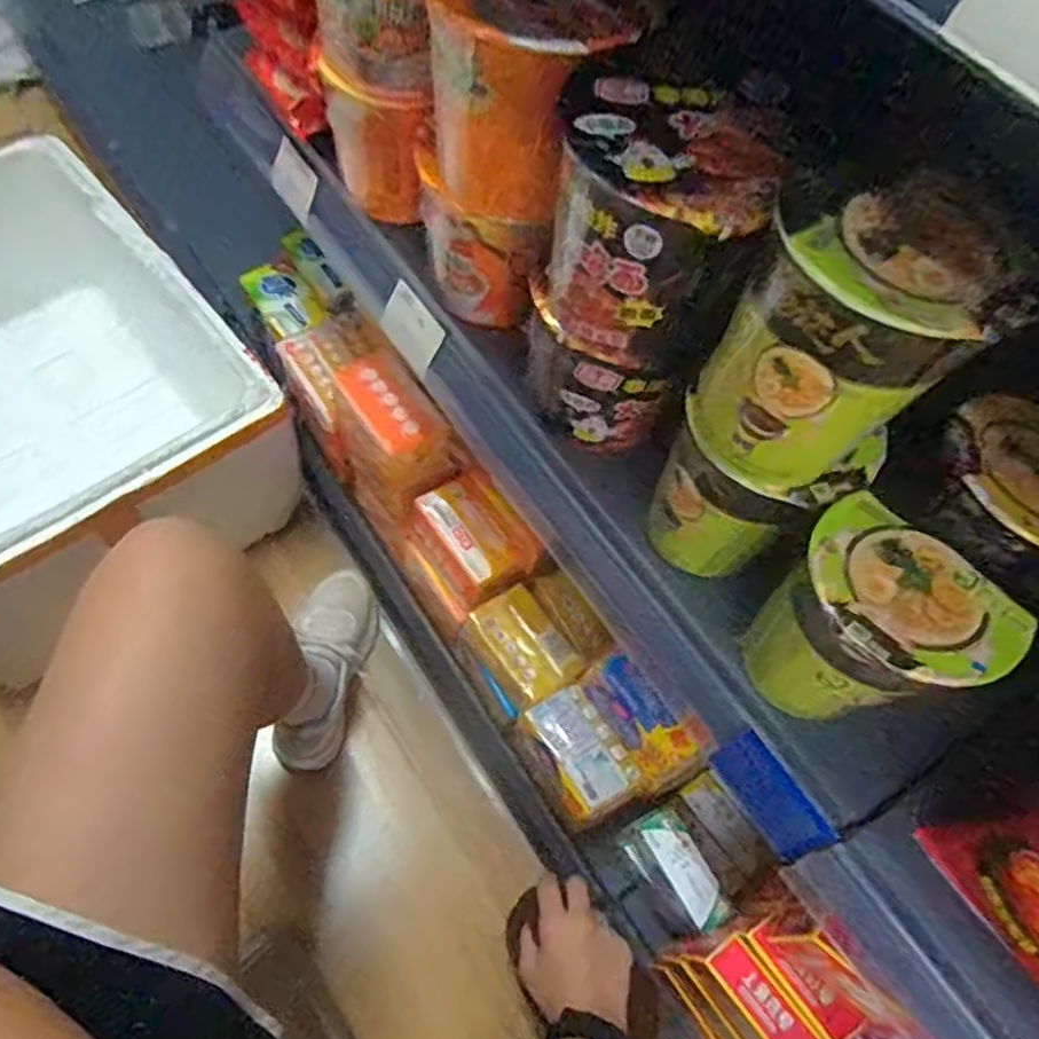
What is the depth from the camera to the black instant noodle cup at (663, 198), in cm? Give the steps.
Edges: (644, 74), (644, 371)
Actual span parallel to the image plane ≈ 15.6 cm
Apparent span = 371 - 74 = 297 px
Focal length ≈ 720 px
Depth = focal length × actual span / apparent span = 720 × 15.6 / 297 = 37.8 cm
